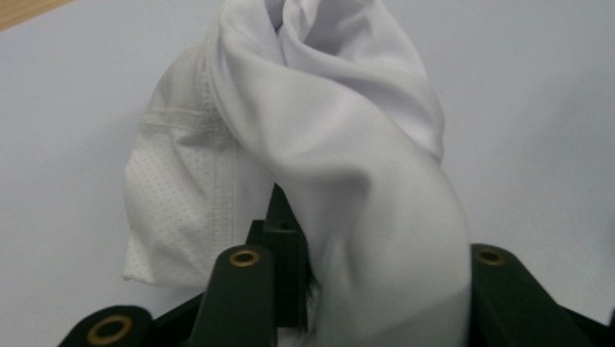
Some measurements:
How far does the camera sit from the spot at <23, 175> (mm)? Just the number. 180
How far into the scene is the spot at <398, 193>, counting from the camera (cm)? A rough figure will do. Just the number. 7
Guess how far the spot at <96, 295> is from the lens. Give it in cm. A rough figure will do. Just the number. 16
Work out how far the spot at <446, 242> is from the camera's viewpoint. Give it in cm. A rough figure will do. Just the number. 7
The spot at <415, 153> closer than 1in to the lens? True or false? false
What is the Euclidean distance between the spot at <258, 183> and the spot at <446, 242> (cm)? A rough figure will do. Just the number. 6
